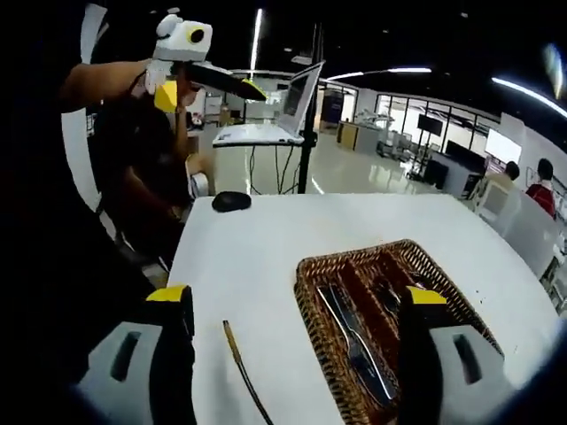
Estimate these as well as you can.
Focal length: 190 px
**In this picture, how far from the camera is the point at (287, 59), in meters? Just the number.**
4.45

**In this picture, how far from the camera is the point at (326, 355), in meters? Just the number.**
0.16

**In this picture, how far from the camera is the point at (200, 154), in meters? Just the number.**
0.79

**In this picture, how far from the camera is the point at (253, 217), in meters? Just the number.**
0.43

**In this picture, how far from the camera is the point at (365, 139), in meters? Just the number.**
4.46

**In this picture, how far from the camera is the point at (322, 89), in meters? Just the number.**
5.71

